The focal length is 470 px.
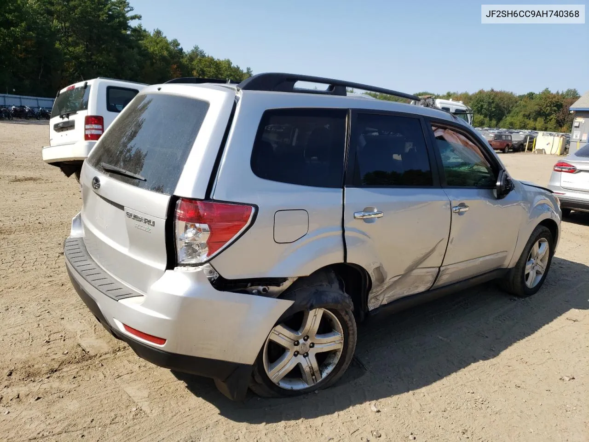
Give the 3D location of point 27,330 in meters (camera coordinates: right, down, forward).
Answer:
(-2.01, 0.82, 3.55)

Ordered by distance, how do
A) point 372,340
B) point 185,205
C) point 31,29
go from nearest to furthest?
point 185,205, point 372,340, point 31,29

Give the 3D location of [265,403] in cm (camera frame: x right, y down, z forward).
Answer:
(-18, 114, 296)

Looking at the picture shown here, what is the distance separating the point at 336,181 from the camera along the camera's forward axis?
2.98 m

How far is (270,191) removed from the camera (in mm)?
2613

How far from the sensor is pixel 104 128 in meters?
7.67

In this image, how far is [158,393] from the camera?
2965 millimetres

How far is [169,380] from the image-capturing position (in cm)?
312

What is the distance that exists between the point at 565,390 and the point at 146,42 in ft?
267

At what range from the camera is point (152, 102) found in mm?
3105

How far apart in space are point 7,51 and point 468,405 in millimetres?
54275

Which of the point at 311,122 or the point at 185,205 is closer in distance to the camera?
the point at 185,205

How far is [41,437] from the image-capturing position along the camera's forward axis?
99.0 inches

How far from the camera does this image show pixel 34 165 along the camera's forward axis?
11.4 m

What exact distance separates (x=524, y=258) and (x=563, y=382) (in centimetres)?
158

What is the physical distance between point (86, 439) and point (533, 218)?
166 inches

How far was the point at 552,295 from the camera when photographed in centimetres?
512

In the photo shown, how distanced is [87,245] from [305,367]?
1.69 meters

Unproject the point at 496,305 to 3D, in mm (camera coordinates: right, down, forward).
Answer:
(2022, 849, 4719)

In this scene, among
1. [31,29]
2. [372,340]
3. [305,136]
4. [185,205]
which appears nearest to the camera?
[185,205]

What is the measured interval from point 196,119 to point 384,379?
215 centimetres

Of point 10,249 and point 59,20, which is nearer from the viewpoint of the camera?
point 10,249

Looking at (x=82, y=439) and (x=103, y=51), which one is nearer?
(x=82, y=439)
